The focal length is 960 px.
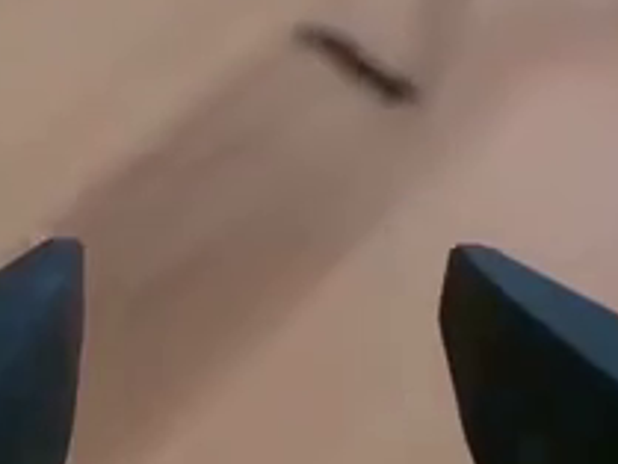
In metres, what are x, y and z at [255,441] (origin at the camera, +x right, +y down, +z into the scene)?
(-0.023, 0.081, 0.384)

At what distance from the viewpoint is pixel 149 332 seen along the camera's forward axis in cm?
39.9

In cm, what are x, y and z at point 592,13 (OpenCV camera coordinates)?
(14.1, -11.1, 49.5)

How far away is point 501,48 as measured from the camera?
1.573ft

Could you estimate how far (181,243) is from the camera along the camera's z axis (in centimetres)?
41.8

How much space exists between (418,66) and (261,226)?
116mm

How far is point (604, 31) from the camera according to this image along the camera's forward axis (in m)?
0.490

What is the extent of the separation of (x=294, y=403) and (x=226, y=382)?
0.028 metres

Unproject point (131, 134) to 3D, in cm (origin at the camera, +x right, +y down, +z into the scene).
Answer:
(-5.2, -2.8, 27.0)

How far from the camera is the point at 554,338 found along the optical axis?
0.083 metres

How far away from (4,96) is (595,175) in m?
0.282

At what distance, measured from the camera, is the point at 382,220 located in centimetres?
43.3

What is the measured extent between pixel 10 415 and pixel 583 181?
405 mm

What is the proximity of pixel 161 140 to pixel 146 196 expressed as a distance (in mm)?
157

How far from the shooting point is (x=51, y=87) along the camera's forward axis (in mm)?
275

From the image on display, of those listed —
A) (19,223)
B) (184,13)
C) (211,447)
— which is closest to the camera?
(19,223)

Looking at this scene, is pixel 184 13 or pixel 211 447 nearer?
pixel 184 13

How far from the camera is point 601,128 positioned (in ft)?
1.520

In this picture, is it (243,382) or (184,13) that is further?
(243,382)

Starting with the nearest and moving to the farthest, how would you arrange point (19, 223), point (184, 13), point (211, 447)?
1. point (19, 223)
2. point (184, 13)
3. point (211, 447)

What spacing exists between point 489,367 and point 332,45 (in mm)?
392

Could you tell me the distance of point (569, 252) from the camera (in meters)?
0.433
